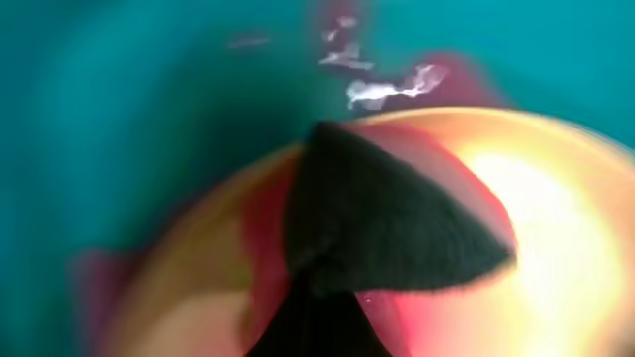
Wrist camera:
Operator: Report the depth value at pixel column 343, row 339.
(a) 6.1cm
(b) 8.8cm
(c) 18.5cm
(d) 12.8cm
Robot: a
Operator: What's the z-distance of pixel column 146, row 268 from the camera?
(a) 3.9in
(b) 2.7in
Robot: a
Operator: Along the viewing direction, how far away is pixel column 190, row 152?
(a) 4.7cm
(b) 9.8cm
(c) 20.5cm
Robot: b
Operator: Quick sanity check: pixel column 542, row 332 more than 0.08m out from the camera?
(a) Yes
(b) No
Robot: a
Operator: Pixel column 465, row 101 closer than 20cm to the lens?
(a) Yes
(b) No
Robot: a
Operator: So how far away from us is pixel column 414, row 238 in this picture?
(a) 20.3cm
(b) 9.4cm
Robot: b
